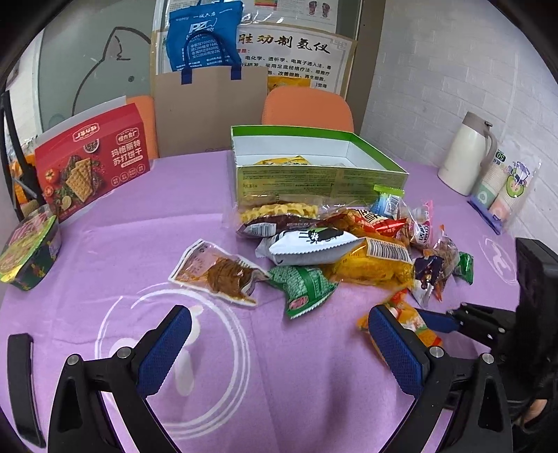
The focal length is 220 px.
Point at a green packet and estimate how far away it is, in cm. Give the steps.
Position in the image: (307, 288)
Endpoints: (293, 266), (316, 307)
Size in the image = sqrt((316 - 293)^2 + (307 - 266)^2) = 47 px
Real size: about 4.0 cm
Distance = focal length * real size / size in the image = 220 * 4.0 / 47 = 18.7 cm
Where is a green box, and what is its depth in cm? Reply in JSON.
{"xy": [345, 169], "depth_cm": 27.1}
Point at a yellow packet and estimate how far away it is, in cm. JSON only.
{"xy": [380, 261], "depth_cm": 19.1}
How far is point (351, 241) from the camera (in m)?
0.170
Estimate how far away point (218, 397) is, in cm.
12.9
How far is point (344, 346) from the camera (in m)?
0.169
